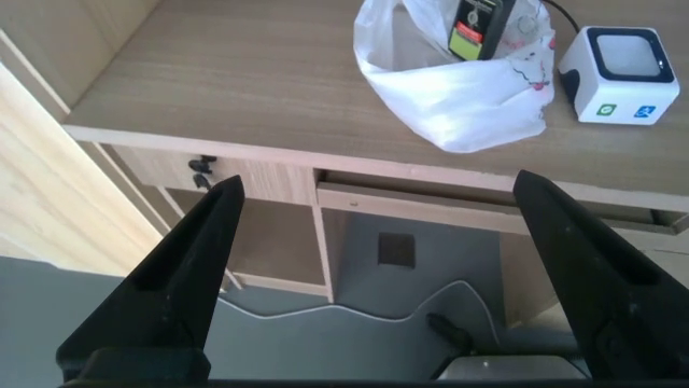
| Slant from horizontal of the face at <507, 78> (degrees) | 45 |
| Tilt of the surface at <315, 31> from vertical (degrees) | 90 |
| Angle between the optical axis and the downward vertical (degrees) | 34 |
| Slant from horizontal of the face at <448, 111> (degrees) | 63 |
